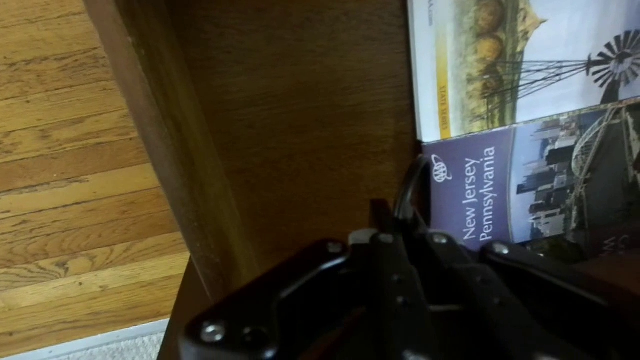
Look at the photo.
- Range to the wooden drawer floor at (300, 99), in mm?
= 226
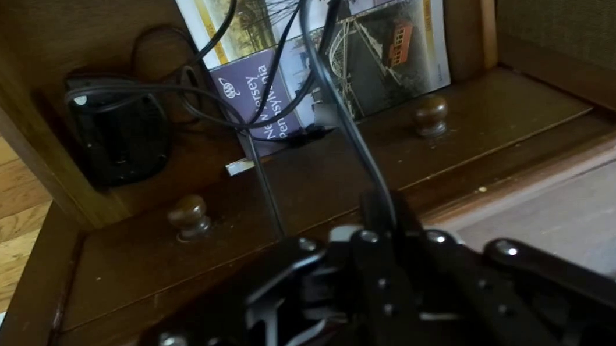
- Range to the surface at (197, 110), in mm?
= 380
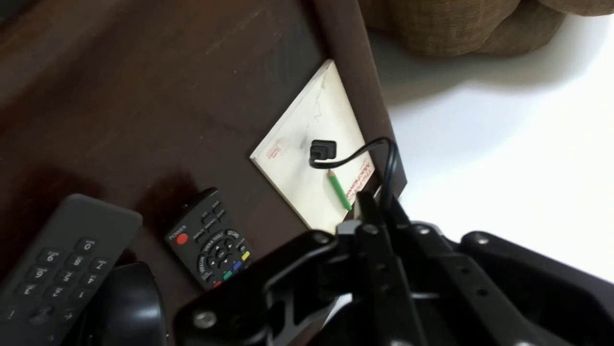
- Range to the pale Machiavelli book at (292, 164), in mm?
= 340
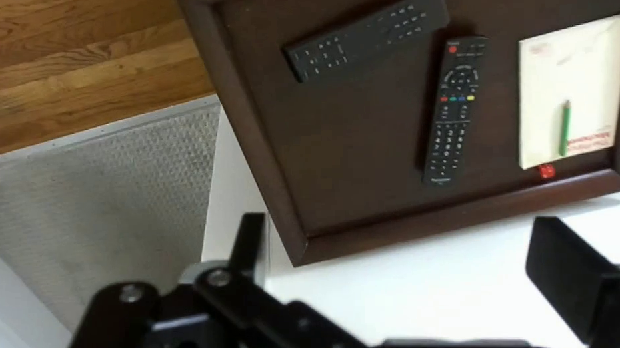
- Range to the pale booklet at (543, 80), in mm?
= 598
